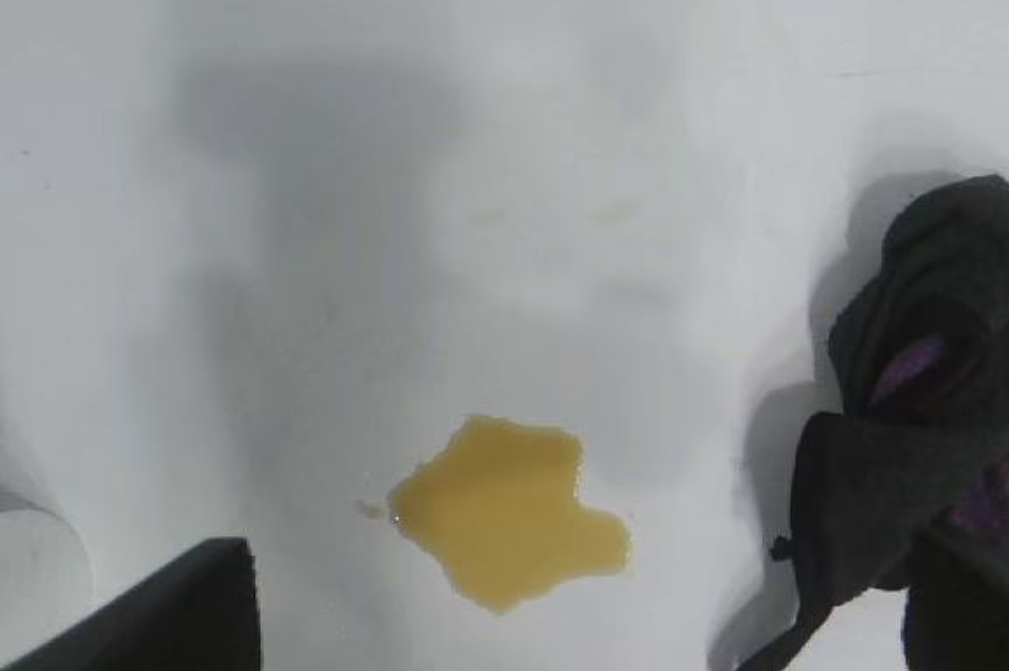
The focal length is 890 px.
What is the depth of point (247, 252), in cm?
30.8
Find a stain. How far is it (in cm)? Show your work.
Location: (492, 505)
Edges: (448, 443), (575, 577)
Apparent size = √((575 − 448)² + (577 − 443)²) = 185 px
Real size ≈ 5.9 cm
Distance = focal length × real size / apparent size = 890 × 5.9 / 185 = 28.4 cm
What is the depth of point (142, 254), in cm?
31.9
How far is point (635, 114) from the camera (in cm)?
27.0
